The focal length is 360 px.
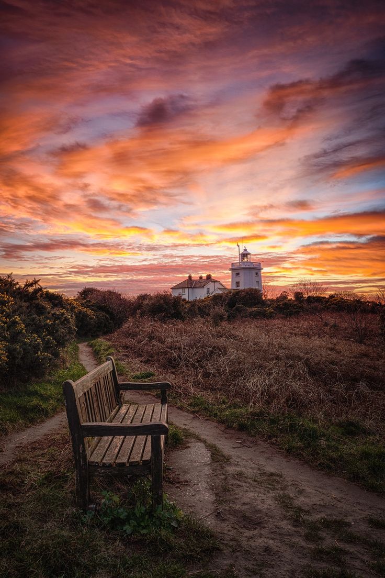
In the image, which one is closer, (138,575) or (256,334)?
(138,575)

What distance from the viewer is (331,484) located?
4484mm

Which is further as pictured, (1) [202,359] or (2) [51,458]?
(1) [202,359]

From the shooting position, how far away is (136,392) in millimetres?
8766

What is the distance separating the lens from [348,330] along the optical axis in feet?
53.8

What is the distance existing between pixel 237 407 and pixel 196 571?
4.28 meters

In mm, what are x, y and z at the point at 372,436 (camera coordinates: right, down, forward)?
(2875, 2356, 5715)

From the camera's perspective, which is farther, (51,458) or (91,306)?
(91,306)

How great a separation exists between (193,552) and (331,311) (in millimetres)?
22367

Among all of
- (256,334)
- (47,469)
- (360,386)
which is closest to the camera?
(47,469)

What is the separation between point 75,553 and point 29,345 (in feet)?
19.1

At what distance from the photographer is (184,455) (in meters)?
5.11

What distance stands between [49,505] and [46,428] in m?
2.66

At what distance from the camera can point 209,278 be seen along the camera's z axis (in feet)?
188

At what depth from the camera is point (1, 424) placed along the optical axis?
5938 millimetres

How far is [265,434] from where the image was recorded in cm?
593

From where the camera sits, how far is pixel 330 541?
11.0 ft

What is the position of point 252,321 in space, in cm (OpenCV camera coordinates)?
(347, 185, 2050)

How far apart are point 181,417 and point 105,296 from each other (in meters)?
20.4

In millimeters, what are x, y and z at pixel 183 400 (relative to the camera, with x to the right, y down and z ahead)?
(-186, 2398, 7707)

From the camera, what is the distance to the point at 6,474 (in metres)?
4.30

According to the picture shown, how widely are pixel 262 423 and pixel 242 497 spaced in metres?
2.26

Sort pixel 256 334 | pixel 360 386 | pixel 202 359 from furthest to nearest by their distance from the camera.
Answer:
1. pixel 256 334
2. pixel 202 359
3. pixel 360 386
